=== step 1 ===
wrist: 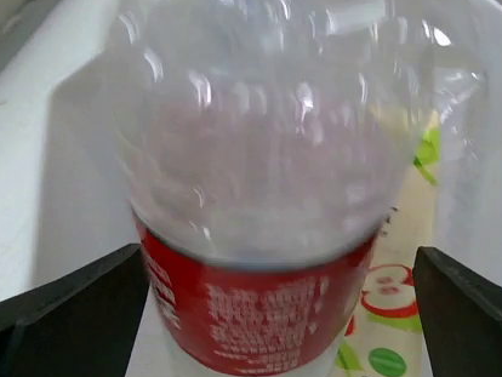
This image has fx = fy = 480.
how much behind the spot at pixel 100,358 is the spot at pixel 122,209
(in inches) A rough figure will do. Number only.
13

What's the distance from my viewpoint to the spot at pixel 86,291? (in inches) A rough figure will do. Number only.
4

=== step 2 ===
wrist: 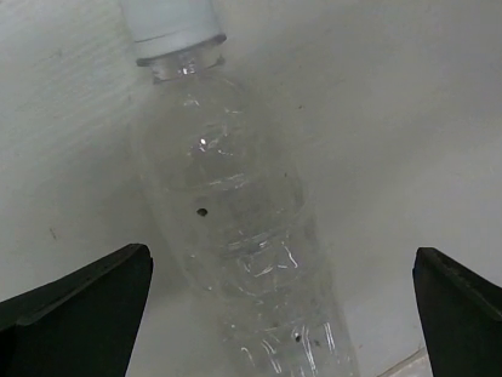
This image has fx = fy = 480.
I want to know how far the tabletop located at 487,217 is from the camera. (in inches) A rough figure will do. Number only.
11

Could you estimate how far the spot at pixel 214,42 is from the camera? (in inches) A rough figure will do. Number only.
8

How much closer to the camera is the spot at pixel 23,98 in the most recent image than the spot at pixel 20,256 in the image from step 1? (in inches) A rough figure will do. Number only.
10

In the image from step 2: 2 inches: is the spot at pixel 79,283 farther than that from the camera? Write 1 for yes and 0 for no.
1

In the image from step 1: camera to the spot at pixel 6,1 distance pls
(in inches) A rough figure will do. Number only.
21

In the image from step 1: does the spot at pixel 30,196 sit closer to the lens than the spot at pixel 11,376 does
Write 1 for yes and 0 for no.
0

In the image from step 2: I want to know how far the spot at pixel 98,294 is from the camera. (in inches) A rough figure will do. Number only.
5

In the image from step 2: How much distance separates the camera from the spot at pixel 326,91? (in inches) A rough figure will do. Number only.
9

